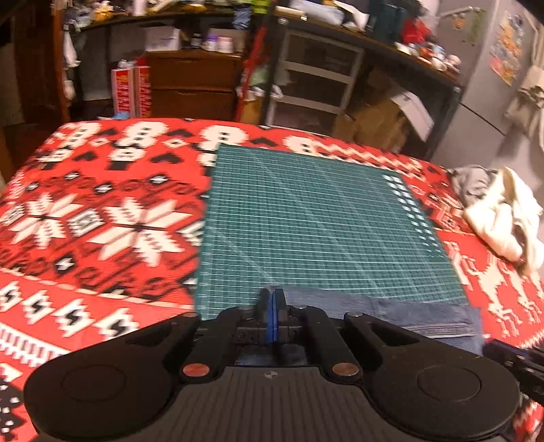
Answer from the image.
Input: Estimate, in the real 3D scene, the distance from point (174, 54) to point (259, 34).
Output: ~44.9 centimetres
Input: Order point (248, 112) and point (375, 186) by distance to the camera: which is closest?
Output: Point (375, 186)
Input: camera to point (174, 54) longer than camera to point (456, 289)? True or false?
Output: True
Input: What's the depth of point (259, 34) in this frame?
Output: ~86.7 centimetres
